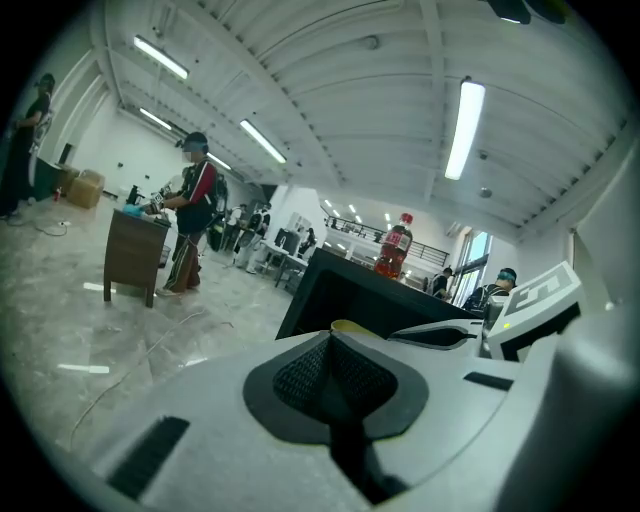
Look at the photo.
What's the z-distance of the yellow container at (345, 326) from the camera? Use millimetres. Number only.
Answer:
334
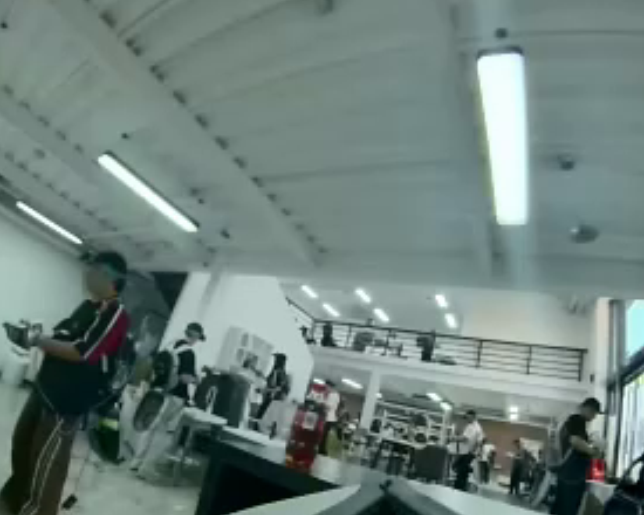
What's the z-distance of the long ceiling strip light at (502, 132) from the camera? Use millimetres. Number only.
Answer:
1537
